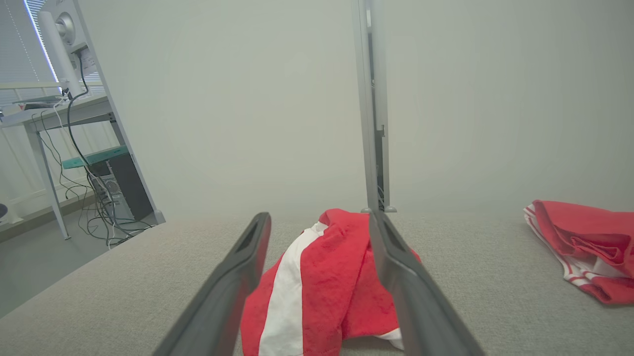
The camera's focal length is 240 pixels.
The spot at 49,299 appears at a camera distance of 37.2 centimeters.
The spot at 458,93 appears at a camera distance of 61.0 centimeters.
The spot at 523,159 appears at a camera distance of 61.8 centimeters.
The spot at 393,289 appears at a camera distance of 7.9 centimeters.
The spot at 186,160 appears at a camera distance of 94.6 centimeters.
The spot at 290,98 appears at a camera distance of 73.9 centimeters.
